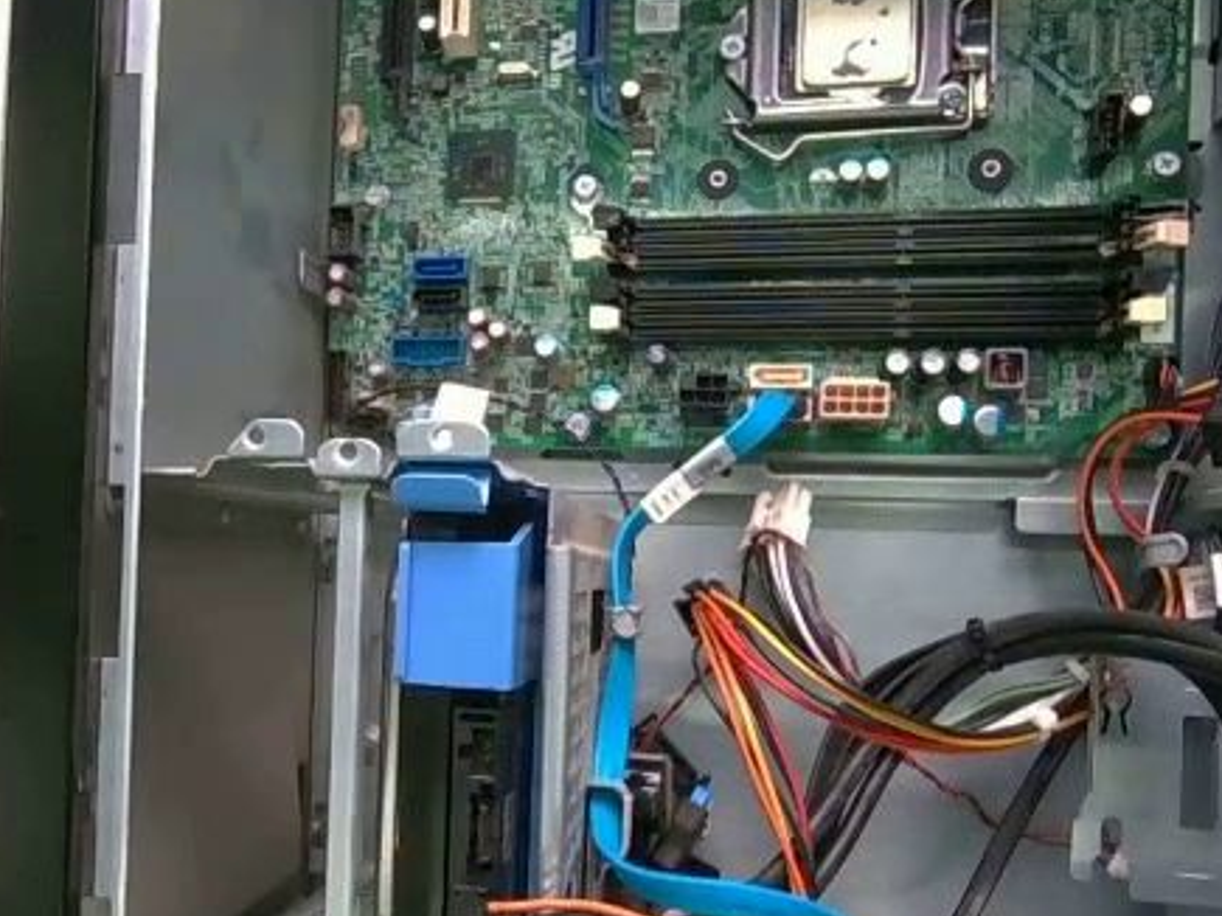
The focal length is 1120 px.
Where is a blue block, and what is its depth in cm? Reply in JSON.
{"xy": [470, 599], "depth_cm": 20.2}
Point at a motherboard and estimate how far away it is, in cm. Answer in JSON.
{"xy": [695, 139], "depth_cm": 33.2}
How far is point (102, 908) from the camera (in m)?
0.21
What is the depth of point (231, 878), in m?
0.30
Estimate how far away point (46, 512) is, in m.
0.20
